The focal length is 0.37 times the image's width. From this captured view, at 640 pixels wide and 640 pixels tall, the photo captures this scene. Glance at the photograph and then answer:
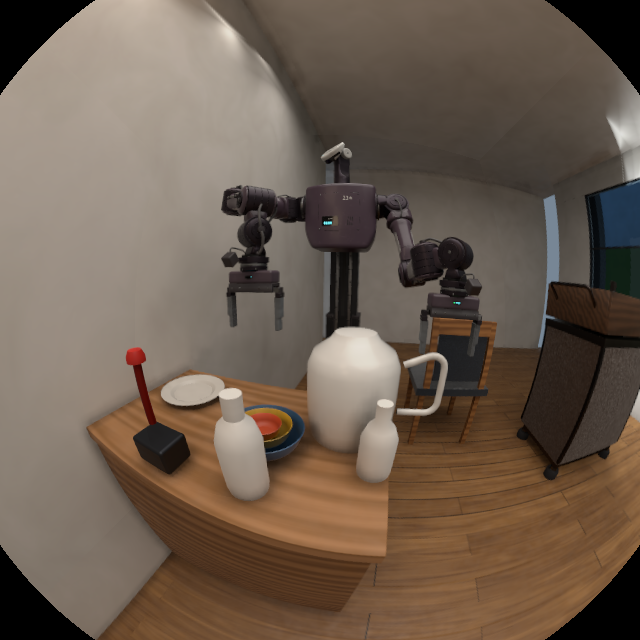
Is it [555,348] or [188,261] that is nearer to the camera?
[188,261]

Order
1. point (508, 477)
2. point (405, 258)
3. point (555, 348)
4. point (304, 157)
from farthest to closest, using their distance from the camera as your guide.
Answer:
point (304, 157) > point (555, 348) > point (508, 477) > point (405, 258)

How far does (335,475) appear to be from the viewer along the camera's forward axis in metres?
0.387

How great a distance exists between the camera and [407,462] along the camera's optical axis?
4.034 feet

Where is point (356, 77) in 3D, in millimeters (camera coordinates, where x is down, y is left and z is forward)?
(-2198, -331, 1304)

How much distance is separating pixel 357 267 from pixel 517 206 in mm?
4342

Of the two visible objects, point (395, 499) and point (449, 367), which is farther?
point (449, 367)

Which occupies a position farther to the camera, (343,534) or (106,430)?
(106,430)

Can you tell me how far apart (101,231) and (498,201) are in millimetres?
4966

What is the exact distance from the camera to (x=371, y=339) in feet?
1.497

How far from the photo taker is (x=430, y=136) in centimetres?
213.0

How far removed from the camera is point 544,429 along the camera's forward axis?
3.049 feet

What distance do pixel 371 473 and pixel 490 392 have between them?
242.2 cm

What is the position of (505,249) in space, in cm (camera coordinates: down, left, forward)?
(-125.0, -329.0, 314.5)

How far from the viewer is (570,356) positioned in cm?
82.0

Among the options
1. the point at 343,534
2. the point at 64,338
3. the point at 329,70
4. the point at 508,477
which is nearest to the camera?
the point at 343,534

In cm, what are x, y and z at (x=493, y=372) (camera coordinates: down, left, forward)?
(68.9, -227.8, 246.0)

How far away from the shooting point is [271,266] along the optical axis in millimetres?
1575

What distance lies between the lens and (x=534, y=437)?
3.416 feet

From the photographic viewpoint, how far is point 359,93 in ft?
5.065

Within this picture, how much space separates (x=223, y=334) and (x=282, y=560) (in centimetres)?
97.6

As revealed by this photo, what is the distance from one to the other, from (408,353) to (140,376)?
3449 mm

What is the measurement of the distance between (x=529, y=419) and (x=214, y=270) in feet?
7.300
